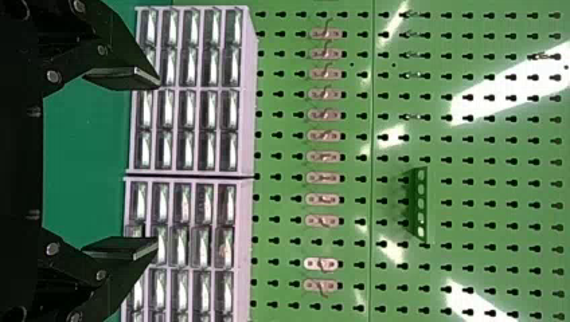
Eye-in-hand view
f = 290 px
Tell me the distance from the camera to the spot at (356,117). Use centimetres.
About 68.1 cm

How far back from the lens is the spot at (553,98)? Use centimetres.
About 66.6 cm

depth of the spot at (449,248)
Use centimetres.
About 65.7 cm

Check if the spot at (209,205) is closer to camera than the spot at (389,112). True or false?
True

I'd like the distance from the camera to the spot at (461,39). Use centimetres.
About 67.6 cm

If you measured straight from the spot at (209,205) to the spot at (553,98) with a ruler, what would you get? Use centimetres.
About 80.5 cm

